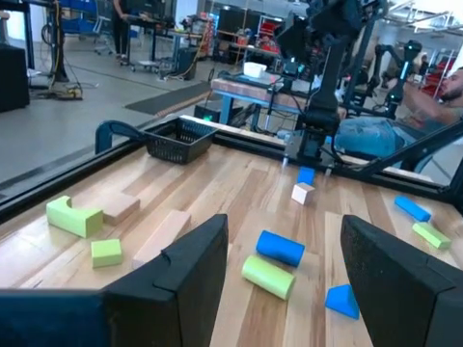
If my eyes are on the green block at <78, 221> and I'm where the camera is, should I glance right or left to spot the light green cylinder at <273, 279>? right
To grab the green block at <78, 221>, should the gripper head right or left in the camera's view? left
